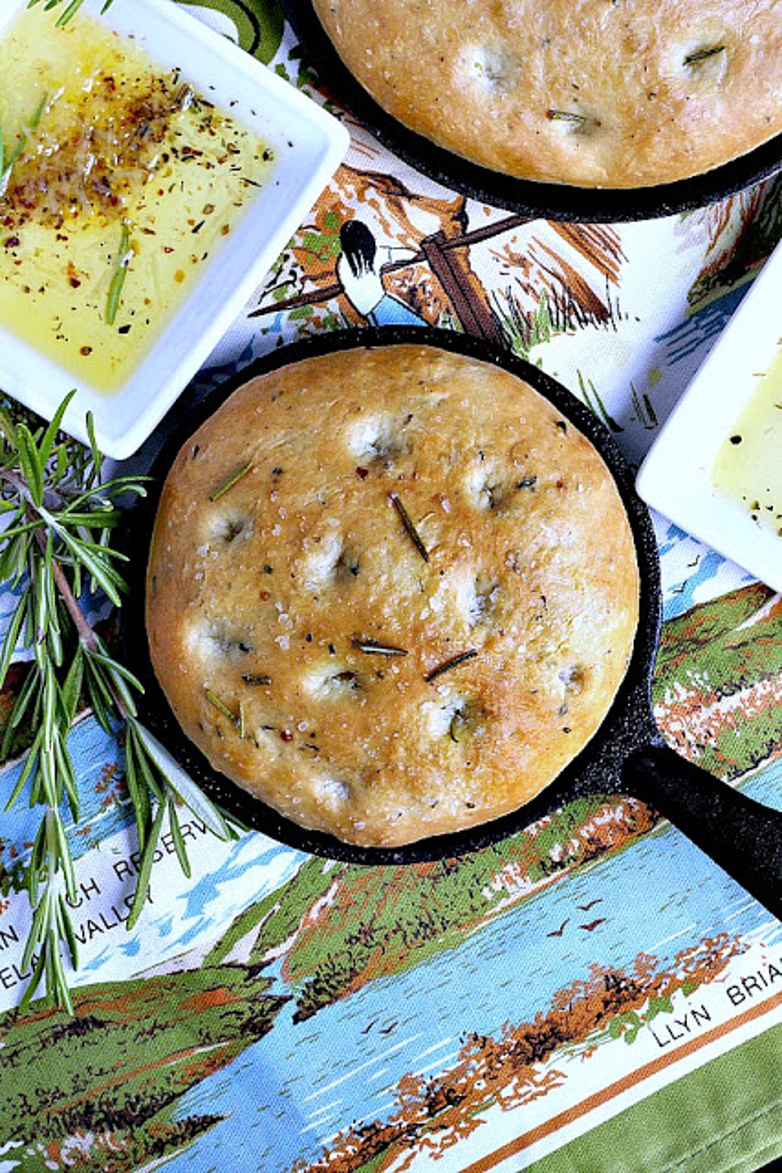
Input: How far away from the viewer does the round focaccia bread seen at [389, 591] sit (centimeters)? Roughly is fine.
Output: 49 cm from the camera.
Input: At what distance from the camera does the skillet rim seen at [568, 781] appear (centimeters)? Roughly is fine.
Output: 53 cm.
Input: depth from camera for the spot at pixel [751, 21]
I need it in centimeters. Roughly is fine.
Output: Its depth is about 49 cm.
